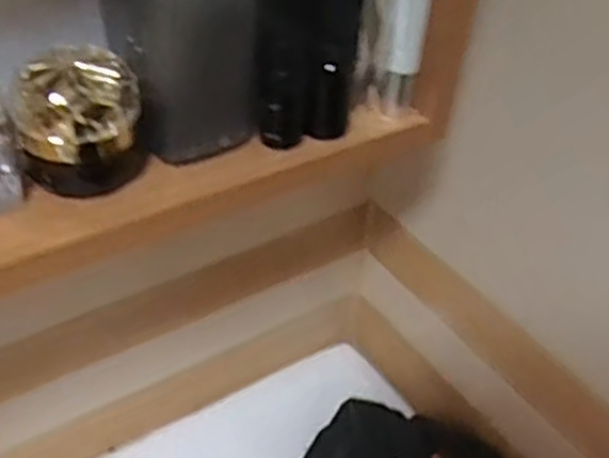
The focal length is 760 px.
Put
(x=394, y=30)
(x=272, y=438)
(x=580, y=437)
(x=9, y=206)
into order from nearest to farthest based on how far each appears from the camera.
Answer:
(x=9, y=206), (x=394, y=30), (x=580, y=437), (x=272, y=438)

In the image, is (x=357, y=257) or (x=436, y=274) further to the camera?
(x=357, y=257)

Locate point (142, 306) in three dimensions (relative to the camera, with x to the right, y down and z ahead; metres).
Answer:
(-0.126, 0.060, 0.590)

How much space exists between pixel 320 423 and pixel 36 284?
251 mm

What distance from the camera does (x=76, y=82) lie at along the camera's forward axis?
295 millimetres

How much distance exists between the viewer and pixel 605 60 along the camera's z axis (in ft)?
1.353

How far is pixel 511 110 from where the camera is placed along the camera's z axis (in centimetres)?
47.2

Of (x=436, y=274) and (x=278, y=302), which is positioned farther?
(x=278, y=302)

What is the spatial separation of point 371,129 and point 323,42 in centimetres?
5.6

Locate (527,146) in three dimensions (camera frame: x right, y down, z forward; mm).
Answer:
(139, -51, 476)

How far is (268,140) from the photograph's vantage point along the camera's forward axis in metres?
0.356

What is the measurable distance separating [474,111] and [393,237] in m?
0.136

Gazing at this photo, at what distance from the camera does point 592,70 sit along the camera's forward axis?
42.2cm

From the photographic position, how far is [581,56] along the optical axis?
42.2cm

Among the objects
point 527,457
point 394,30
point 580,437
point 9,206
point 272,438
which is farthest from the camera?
point 272,438

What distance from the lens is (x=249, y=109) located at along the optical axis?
34.3cm

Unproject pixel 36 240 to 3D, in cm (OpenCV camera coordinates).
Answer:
(-10.5, 0.5, 29.9)

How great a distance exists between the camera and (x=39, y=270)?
1.759 ft

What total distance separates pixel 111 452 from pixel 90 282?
0.138 m

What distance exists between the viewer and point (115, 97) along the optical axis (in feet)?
0.981

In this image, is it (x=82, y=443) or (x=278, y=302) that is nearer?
(x=82, y=443)

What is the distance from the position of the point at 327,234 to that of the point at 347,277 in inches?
2.31

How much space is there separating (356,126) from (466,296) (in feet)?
0.690
